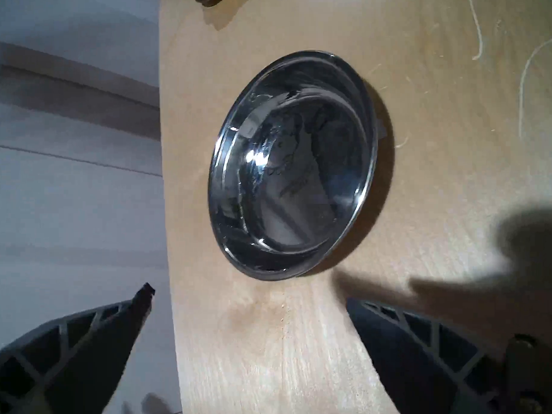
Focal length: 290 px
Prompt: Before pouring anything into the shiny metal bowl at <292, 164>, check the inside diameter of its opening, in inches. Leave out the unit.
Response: 7.2

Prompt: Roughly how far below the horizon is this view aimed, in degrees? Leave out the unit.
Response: 43

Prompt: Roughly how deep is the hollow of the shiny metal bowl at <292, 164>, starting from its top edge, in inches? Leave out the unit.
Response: 1.5

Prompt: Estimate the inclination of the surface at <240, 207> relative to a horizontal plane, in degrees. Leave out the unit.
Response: 51

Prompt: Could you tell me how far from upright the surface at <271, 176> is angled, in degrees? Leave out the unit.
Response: 89

